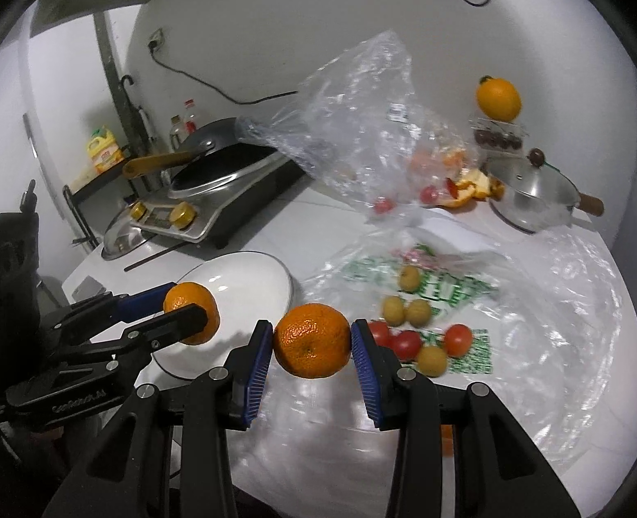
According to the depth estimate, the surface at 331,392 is 18.6 cm from the camera.
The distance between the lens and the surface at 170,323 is 12.6 cm.
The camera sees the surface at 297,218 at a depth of 41.6 cm.
